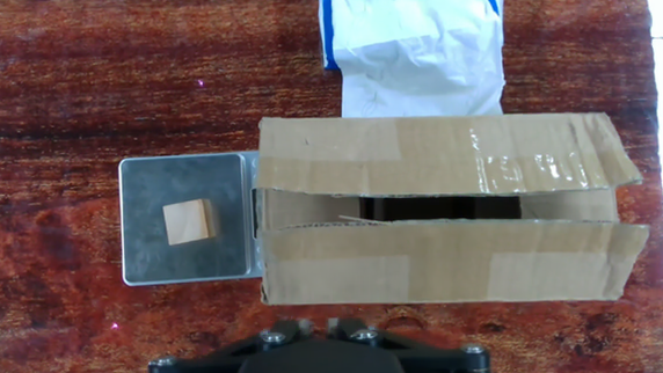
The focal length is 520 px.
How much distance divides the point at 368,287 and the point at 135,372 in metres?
0.251

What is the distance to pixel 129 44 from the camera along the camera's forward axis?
46.1 cm

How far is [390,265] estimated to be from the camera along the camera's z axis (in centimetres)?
29.6

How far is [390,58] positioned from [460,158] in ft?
0.509

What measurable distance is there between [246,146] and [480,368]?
13.89 inches

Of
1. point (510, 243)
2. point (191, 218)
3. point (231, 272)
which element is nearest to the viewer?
point (510, 243)

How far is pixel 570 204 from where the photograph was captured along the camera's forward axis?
31.5 cm

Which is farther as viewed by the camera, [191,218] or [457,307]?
[457,307]

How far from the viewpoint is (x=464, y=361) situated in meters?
0.134

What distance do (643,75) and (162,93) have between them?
1.398ft

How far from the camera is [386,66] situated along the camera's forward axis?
43.7cm

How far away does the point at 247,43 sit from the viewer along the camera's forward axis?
0.465 metres

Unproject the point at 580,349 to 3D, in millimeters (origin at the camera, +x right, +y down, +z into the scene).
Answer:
(213, 140, 453)

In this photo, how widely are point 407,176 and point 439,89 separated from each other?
185 millimetres

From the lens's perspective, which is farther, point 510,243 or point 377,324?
point 377,324

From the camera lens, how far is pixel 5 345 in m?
0.438

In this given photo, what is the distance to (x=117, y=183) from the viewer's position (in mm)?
451

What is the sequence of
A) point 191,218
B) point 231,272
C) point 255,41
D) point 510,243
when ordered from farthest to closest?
point 255,41, point 231,272, point 191,218, point 510,243

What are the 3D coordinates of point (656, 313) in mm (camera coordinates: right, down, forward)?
(282, 110, 458)

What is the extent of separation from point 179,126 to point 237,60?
0.077 meters

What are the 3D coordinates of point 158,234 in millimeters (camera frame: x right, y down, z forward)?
(-144, 40, 433)

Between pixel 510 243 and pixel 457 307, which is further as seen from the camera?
pixel 457 307

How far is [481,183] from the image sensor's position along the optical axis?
0.959 ft
